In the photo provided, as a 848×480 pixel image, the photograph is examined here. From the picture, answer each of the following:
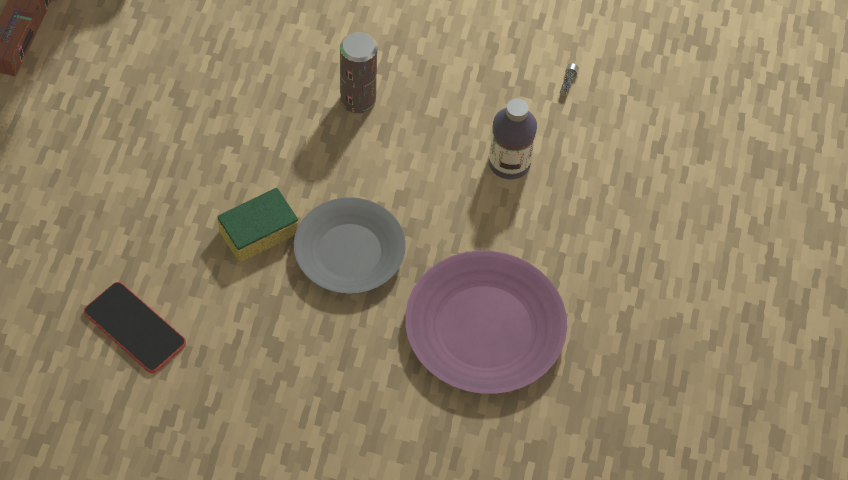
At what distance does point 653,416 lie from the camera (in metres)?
2.258

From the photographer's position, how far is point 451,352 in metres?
2.291

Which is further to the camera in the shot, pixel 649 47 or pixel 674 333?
pixel 649 47

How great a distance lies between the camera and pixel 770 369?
230.2 cm

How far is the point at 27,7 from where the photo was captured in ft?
8.277

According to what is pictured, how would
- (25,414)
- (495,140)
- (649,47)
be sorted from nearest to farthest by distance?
(25,414)
(495,140)
(649,47)

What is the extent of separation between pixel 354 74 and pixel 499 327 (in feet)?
1.380

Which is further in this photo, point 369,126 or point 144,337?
point 369,126

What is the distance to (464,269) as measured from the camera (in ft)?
7.703

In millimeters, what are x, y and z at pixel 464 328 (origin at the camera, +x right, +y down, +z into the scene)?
(56, 121, 2311)

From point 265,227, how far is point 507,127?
0.365 meters

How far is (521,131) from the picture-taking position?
7.736ft

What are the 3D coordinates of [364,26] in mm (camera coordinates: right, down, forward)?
(-91, -326, 2578)

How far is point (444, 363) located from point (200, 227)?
1.327 feet

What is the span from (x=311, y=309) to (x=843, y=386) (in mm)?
733

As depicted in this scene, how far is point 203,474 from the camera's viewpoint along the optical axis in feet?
7.186

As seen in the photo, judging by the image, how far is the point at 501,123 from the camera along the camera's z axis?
2.364m
